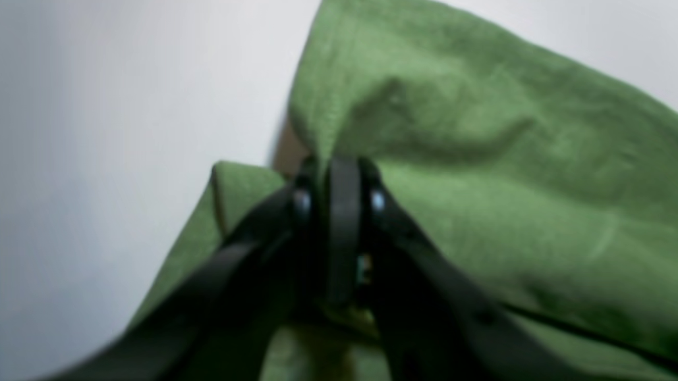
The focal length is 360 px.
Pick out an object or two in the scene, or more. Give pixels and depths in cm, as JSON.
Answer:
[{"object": "green fabric", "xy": [526, 191], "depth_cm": 14.5}, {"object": "table", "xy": [97, 93], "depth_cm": 15.5}]

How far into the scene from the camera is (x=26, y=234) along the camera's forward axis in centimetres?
14.4

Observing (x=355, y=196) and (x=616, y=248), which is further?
(x=616, y=248)

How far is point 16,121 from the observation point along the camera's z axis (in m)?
0.150

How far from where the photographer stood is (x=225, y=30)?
0.528ft

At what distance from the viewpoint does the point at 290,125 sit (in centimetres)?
13.8

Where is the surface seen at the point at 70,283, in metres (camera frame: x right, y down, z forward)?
(-0.110, 0.038, 0.141)

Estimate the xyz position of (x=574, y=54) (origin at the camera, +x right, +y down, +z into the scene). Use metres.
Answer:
(0.102, -0.059, 0.160)

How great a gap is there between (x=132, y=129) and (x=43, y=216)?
52 millimetres

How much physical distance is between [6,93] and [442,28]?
189mm

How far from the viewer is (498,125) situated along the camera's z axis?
14.4cm

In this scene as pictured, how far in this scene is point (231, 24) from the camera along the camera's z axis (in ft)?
0.530

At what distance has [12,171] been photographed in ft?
0.484

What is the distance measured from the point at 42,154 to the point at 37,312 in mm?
66

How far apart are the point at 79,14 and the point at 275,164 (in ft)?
0.373

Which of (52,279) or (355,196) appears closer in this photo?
(355,196)

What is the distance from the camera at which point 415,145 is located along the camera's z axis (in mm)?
140
